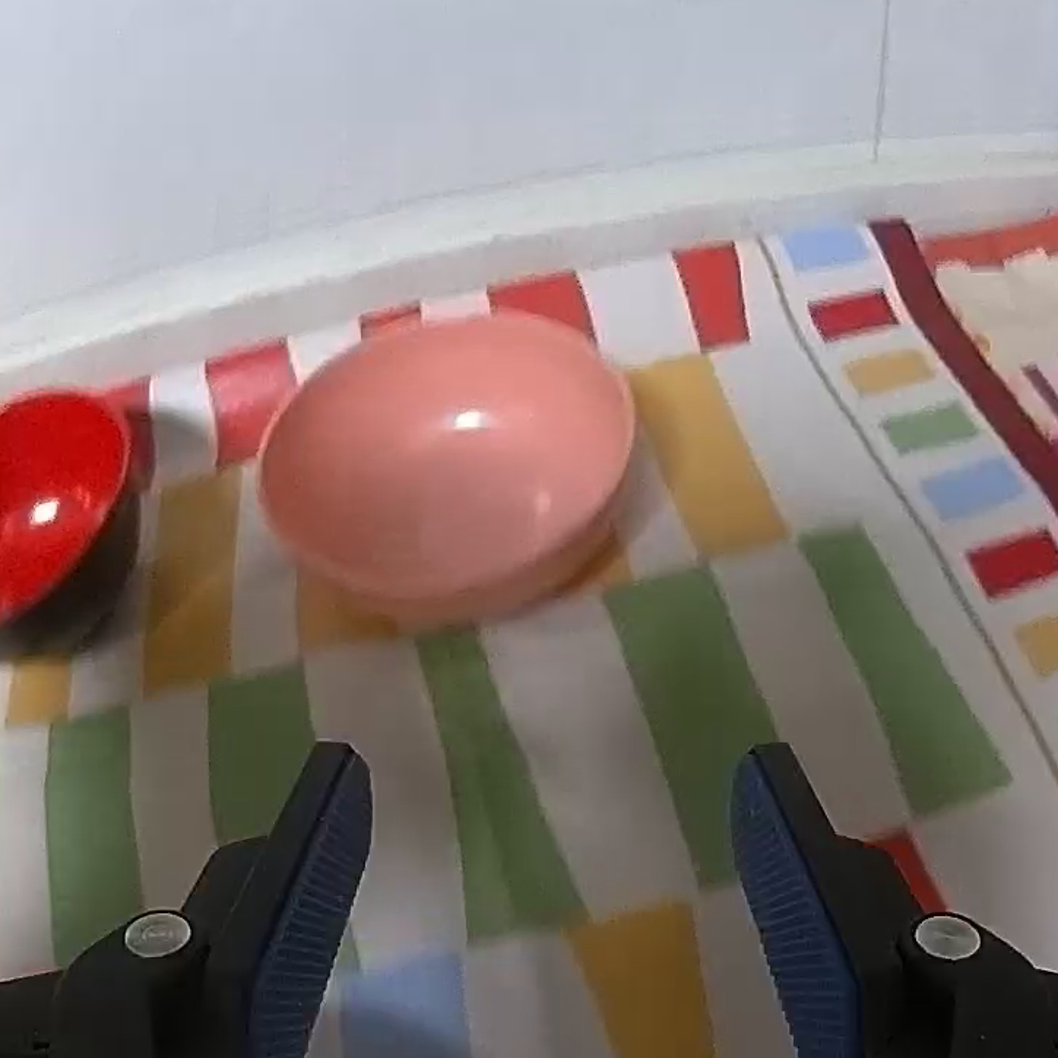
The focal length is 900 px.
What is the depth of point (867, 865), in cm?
8.6
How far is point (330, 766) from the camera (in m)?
0.108
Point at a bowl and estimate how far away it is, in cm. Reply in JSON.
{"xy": [443, 468], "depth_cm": 33.5}
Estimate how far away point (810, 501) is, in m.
0.331
